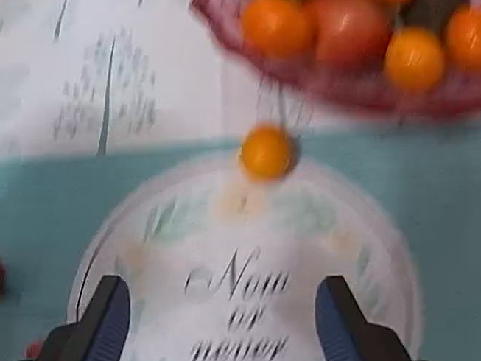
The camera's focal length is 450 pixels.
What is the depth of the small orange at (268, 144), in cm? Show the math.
Real size ≈ 3.5 cm
Opposite edges: (268, 123), (268, 181)
Size in pixels = 181 - 123 = 58 px
Depth = focal length * real size / size in pixels = 450 * 3.5 / 58 = 27.2 cm
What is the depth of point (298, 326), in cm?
23.3
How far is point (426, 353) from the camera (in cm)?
21.3
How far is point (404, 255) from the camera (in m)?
0.244
